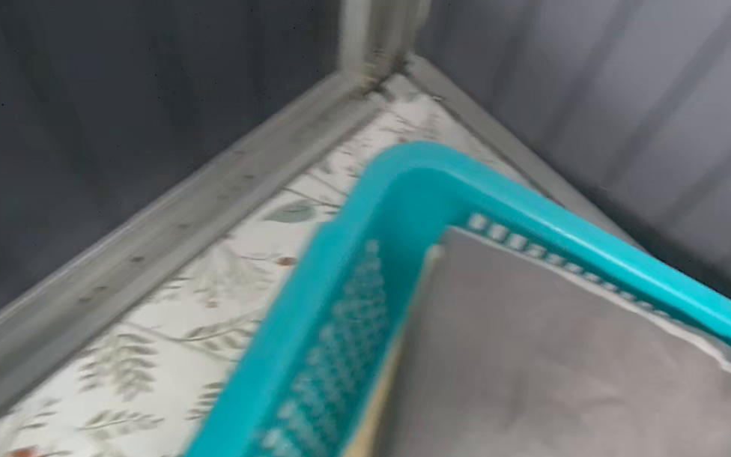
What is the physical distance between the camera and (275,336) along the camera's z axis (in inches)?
7.40

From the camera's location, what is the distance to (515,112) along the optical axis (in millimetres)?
418

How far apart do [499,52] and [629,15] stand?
10.8 cm

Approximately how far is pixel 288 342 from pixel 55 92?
0.575ft

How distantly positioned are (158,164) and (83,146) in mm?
52

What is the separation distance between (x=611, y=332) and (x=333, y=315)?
0.115 metres

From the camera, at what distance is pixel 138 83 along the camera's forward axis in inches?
12.59

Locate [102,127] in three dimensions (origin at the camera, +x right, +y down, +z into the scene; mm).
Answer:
(-129, -45, 318)

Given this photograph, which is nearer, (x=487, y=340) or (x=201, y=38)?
(x=487, y=340)

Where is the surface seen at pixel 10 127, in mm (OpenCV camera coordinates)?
(-148, -37, 281)

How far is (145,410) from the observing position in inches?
10.74

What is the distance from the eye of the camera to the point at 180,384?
280 mm

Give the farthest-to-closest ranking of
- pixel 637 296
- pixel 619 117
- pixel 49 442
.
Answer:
pixel 619 117 > pixel 49 442 > pixel 637 296

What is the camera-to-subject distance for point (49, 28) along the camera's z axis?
0.884 feet

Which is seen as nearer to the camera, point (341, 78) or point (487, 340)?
point (487, 340)

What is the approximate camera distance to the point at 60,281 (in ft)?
1.151

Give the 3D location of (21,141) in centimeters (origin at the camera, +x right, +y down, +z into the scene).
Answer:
(-14.9, -3.3, 28.9)

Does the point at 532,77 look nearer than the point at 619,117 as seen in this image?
No

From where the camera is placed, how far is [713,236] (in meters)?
0.339

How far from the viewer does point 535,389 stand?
18.4cm

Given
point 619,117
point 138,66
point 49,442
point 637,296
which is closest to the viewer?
point 637,296

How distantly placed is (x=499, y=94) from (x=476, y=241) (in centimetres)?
24.8

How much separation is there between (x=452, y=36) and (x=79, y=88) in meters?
0.253
